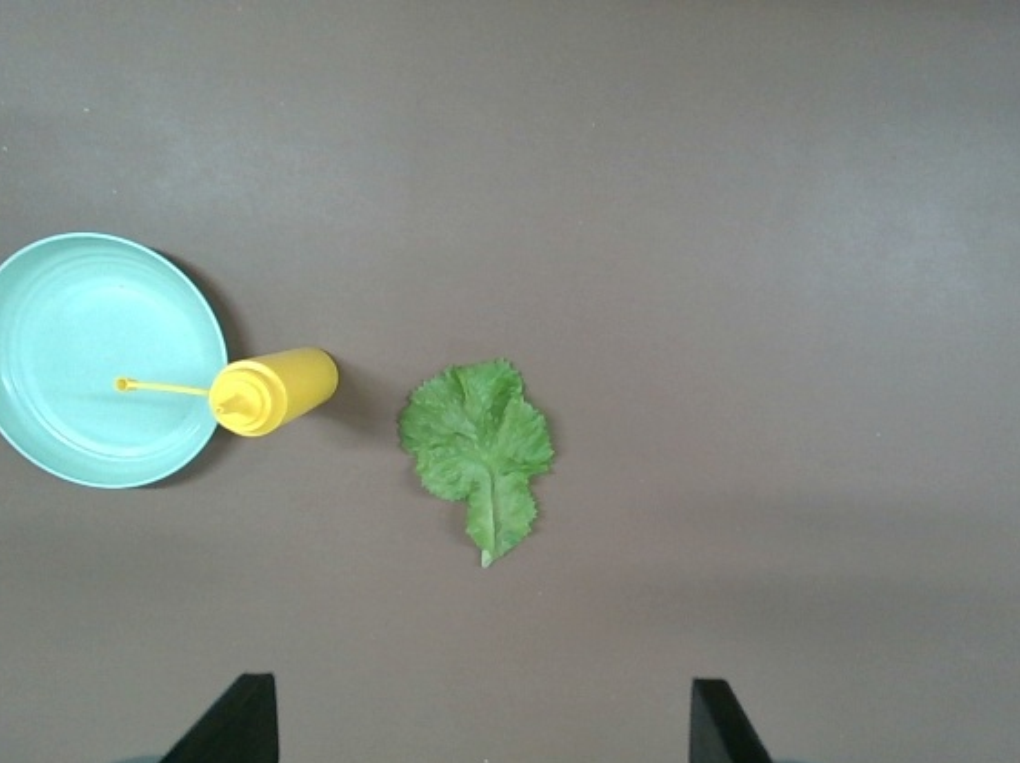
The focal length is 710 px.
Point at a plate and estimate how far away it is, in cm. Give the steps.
Location: (82, 309)
Opposite edges: (75, 481), (116, 236)
Apparent size = sqrt((116 - 75)**2 + (481 - 236)**2) = 248 px
Physical size ~ 19.8 cm
Depth = focal length * physical size / apparent size = 710 * 19.8 / 248 = 56.7 cm
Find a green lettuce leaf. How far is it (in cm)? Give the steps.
Location: (473, 435)
Opposite edges: (438, 377), (531, 524)
Apparent size = sqrt((531 - 438)**2 + (524 - 377)**2) = 174 px
Physical size ~ 14.4 cm
Depth = focal length * physical size / apparent size = 710 * 14.4 / 174 = 58.8 cm
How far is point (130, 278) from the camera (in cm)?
54.8
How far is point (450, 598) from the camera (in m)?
0.610
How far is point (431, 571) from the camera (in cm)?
60.5
